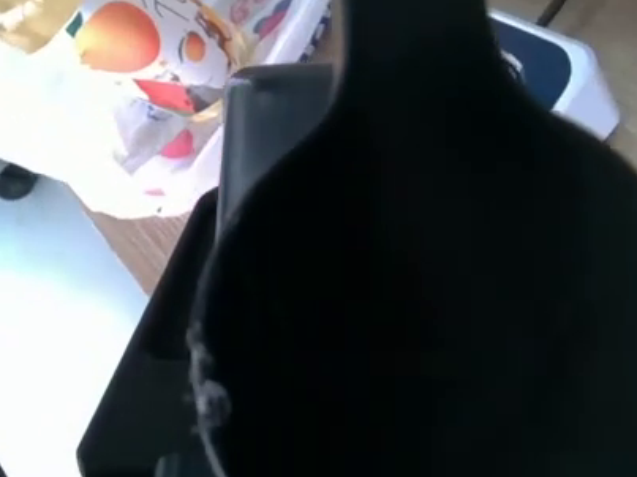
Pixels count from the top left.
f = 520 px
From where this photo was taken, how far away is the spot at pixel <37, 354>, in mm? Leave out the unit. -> 1525
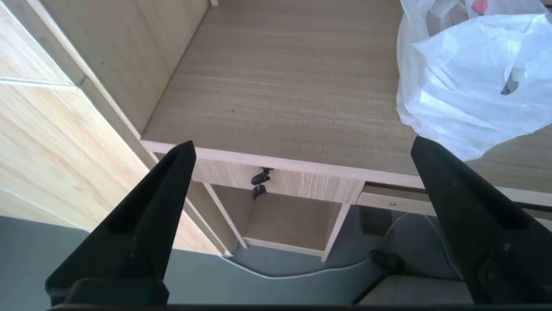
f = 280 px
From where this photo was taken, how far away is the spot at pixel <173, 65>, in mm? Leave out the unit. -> 455
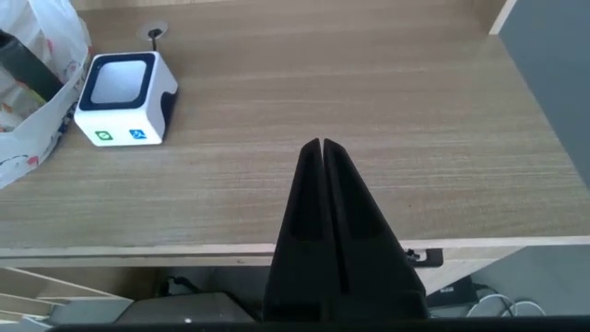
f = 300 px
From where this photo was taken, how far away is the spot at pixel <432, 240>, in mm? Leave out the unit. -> 336
